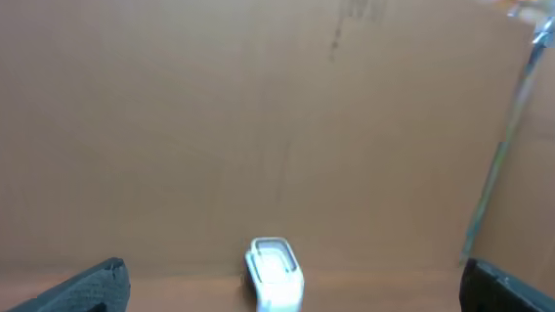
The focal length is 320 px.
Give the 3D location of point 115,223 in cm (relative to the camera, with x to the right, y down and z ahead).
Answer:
(-31.1, 13.0, 61.8)

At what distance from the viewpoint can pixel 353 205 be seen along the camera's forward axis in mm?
800

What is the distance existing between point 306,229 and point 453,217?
50.1 cm

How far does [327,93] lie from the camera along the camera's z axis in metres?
0.70

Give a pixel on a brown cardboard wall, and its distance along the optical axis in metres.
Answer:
(267, 112), 0.665 metres

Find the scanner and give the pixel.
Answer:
(275,277)

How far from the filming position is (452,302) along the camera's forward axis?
68 millimetres

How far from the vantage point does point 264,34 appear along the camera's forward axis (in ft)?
2.04

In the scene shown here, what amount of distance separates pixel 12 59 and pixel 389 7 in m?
0.71

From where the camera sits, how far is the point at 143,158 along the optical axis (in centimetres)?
60.6

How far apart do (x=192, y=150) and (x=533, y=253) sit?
0.98m

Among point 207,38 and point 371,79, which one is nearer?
point 207,38

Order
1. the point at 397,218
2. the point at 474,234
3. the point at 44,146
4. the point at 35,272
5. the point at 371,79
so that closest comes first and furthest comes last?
the point at 44,146
the point at 35,272
the point at 371,79
the point at 397,218
the point at 474,234

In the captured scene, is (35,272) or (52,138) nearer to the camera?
(52,138)

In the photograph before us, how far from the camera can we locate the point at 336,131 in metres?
0.73

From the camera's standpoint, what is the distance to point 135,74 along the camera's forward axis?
565mm

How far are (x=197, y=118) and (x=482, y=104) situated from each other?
2.527 ft

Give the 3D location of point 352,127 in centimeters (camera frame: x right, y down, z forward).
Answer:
(17.6, -6.6, 74.3)

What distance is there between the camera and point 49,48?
515mm
